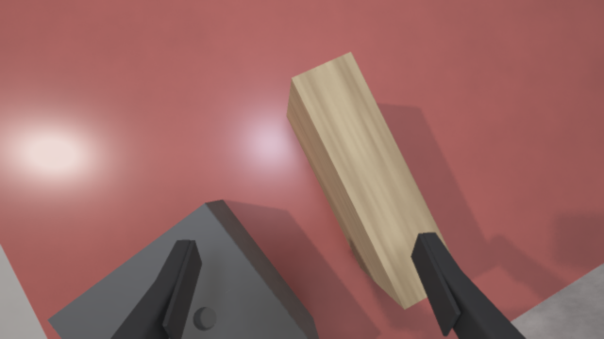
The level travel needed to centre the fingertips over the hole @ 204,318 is 6.9 centimetres.
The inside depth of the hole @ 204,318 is 0.4 centimetres.
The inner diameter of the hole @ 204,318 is 1.3 centimetres.
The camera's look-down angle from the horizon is 84°.
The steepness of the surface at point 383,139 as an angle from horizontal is 0°.
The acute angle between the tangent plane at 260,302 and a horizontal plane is 0°.
